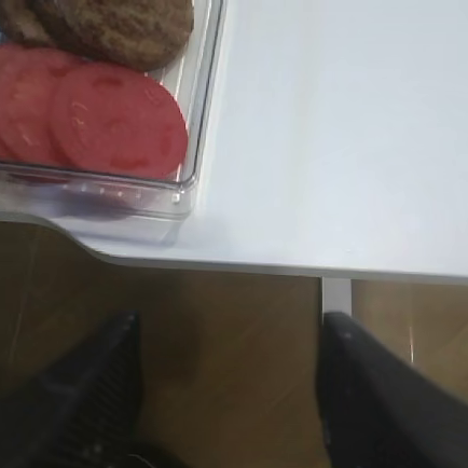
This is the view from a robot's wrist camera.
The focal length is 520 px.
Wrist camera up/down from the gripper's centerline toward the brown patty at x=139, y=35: up
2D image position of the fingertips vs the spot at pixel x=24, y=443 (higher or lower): higher
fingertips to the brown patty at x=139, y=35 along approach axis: 23.9 cm
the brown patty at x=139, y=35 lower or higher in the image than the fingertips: higher
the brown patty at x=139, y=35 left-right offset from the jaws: left 5.4 cm
